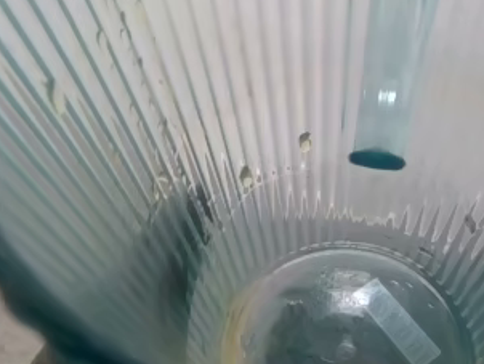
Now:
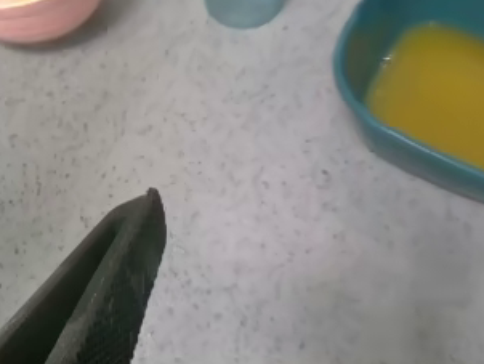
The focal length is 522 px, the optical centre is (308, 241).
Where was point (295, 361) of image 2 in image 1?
out of view
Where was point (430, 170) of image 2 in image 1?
out of view
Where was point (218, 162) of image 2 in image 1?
out of view
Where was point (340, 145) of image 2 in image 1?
out of view
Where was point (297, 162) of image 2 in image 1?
out of view
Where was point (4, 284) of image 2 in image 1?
out of view
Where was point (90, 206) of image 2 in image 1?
out of view
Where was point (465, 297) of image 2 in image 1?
out of view
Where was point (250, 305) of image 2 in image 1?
out of view
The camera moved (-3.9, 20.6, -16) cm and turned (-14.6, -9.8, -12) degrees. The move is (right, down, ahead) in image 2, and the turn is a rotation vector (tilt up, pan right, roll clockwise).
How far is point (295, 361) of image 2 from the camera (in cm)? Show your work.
Match in image 1: out of view, so can't triangulate
Estimated depth ≈ 36.1 cm
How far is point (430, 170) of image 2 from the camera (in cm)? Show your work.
Match in image 1: out of view, so can't triangulate
Estimated depth ≈ 38.2 cm
